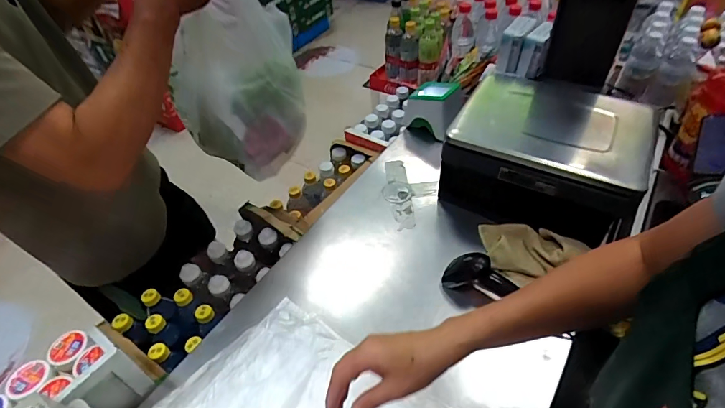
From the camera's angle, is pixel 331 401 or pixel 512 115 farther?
pixel 512 115

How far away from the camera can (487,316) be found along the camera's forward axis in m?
0.398

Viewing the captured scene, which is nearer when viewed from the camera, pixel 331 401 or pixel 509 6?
pixel 331 401

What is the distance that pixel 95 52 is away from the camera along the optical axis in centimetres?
231.1

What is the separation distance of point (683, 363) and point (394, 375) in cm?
23.3

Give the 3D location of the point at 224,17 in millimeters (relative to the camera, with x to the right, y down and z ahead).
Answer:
(-256, -345, 747)

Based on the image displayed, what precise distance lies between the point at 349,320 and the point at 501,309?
350 millimetres

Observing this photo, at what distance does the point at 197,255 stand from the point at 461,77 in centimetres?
92.1

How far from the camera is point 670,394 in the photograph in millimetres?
229

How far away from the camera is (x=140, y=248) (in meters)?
0.867

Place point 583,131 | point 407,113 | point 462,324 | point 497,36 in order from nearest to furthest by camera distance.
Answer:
1. point 462,324
2. point 583,131
3. point 407,113
4. point 497,36

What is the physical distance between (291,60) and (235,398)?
58.9cm

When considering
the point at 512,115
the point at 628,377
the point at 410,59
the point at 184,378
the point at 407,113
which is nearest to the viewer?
the point at 628,377

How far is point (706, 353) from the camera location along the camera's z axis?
21.2cm

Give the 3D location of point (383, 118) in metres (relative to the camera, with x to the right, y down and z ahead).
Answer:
(0.067, -0.273, 1.284)

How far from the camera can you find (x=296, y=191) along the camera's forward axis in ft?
3.329

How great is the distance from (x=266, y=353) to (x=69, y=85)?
0.561m

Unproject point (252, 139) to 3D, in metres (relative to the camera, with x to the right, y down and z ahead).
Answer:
(-0.201, -0.117, 0.735)

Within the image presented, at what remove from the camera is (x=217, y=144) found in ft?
2.512

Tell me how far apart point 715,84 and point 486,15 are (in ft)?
2.405

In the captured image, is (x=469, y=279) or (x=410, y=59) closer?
(x=469, y=279)

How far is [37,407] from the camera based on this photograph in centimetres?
44.9

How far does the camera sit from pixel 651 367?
0.251m
